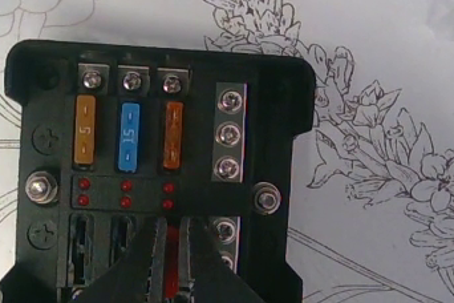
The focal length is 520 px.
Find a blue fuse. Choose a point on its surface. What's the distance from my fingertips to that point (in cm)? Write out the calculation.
Where the fingertips would meet: pixel (158, 231), depth ~ 14.9 cm
Blue fuse: pixel (130, 112), depth ~ 15.0 cm
Forward = object depth - fingertip depth = 15.0 - 14.9 = 0.1 cm
Right of the fingertips ~ -0.8 cm
Down from the fingertips ~ -3.4 cm
Total distance = sqrt(forward**2 + right**2 + down**2) = sqrt(0.1**2 + (-0.8)**2 + (-3.4)**2) = 3.5 cm
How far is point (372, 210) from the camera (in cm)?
18.6
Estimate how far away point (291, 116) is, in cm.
15.6
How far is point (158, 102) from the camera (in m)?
0.152
